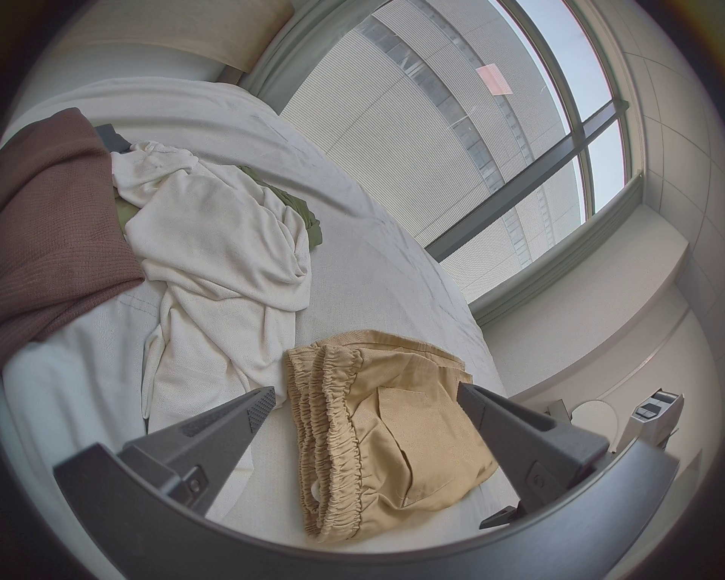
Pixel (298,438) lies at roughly 5.0 in from the camera.
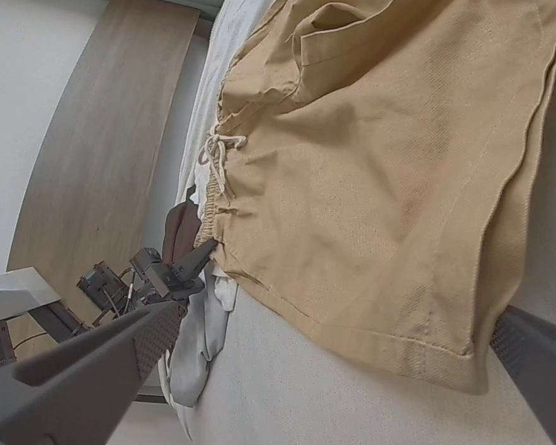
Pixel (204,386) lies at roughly 20.8 in from the camera.
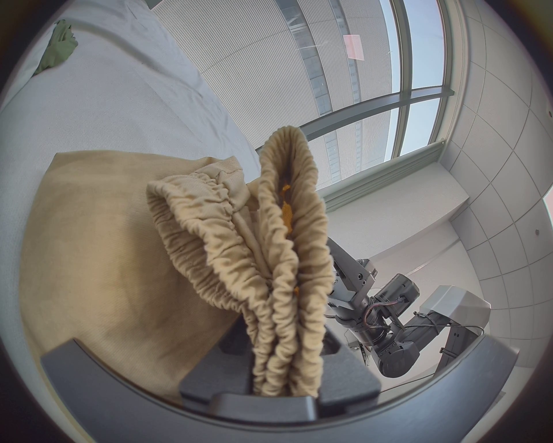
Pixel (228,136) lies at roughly 21.7 in from the camera.
